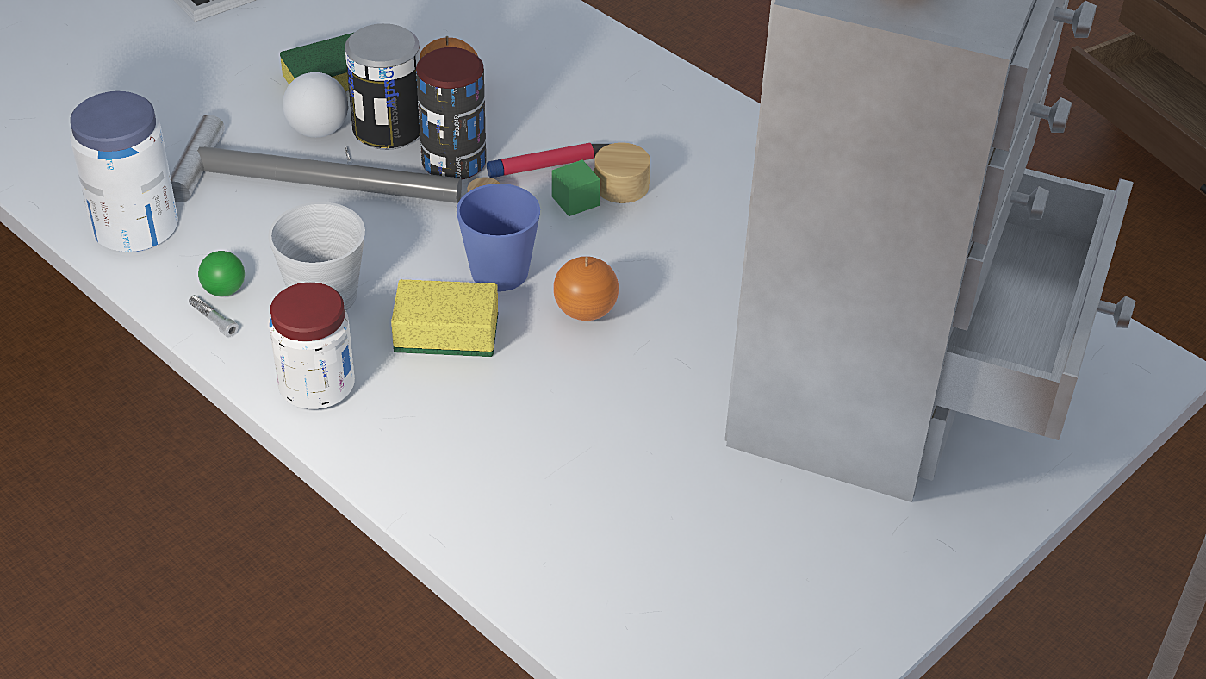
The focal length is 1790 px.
Operator: Is the block located at column 575, row 188 further back in the scene than the spot at pixel column 1029, row 351?
Robot: yes
Operator: 1 metre: is the spot at pixel column 624, row 673 farther than that from the camera?
Robot: yes
Operator: Based on this photo, what's the distance between the bolt located at column 214, row 316 and the can located at column 383, row 85 in m?
Robot: 0.30 metres
Operator: closer to camera: the spot at pixel column 1119, row 602 or the spot at pixel column 731, row 94?
Robot: the spot at pixel column 731, row 94
